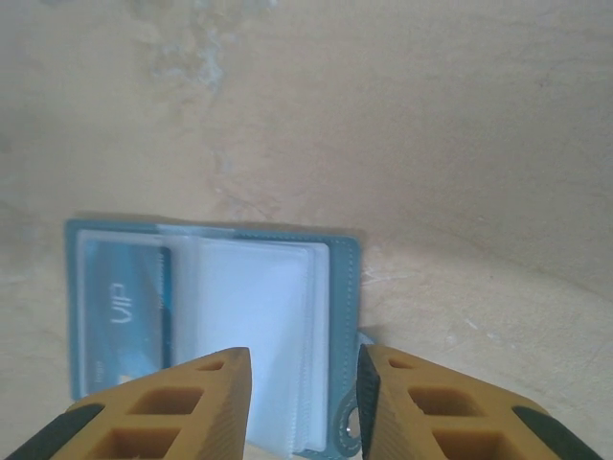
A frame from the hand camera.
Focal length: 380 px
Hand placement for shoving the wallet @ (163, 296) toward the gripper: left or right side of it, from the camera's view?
Left.
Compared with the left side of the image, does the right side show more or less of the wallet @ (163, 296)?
Less.
